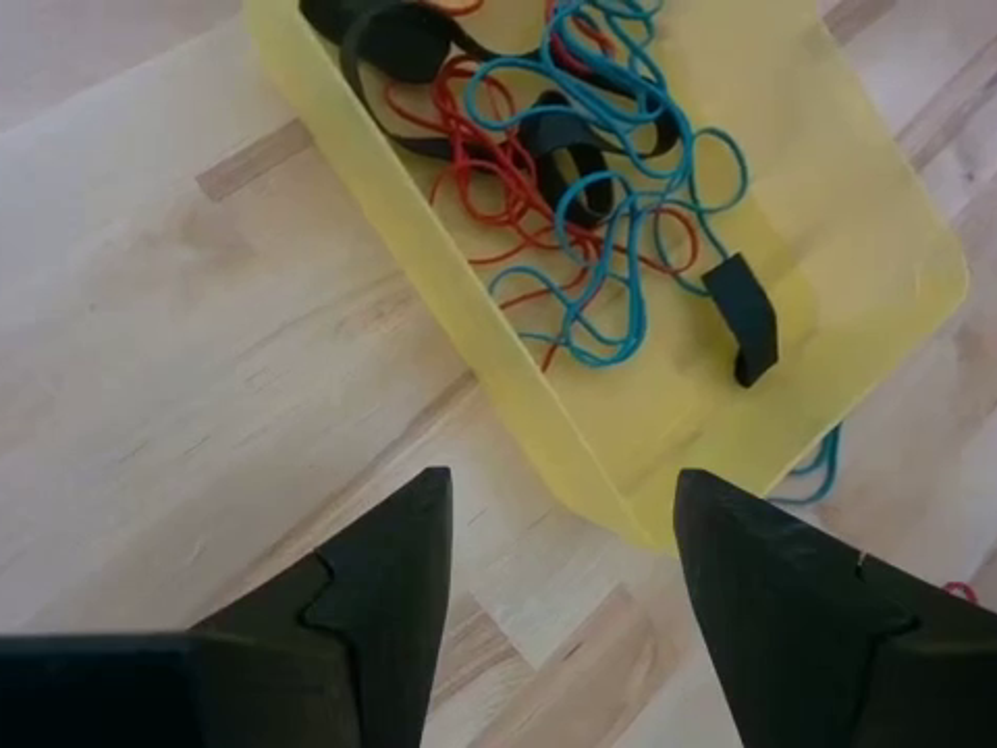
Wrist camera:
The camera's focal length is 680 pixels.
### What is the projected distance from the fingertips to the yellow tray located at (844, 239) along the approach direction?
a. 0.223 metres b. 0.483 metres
a. 0.223 metres

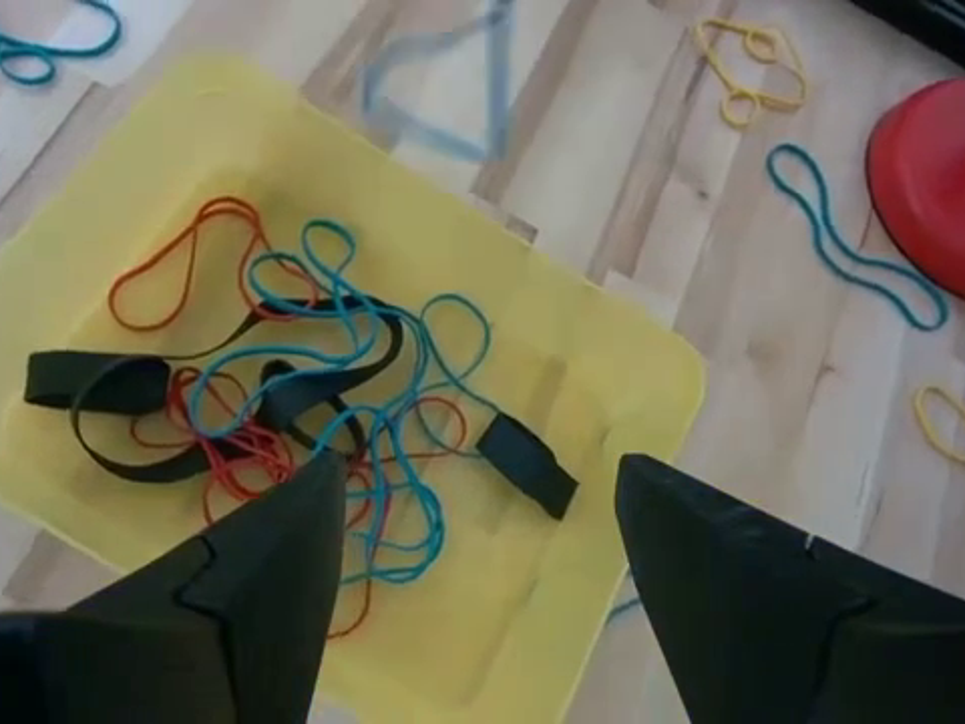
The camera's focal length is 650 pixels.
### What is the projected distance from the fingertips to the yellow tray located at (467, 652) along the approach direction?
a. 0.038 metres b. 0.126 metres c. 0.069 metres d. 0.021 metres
b. 0.126 metres

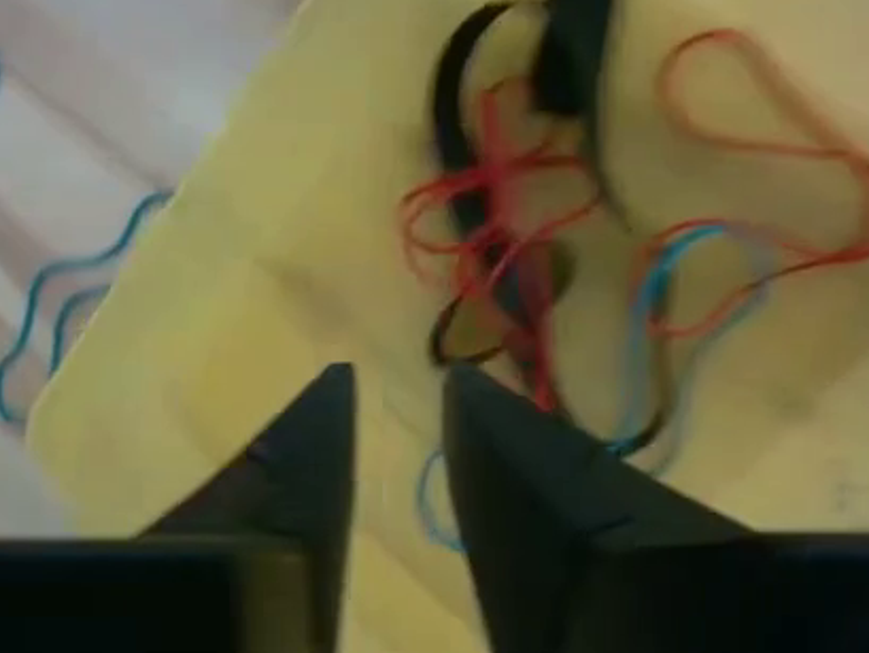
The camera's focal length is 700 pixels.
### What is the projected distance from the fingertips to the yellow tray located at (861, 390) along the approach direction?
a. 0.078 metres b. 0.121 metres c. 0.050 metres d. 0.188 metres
a. 0.078 metres

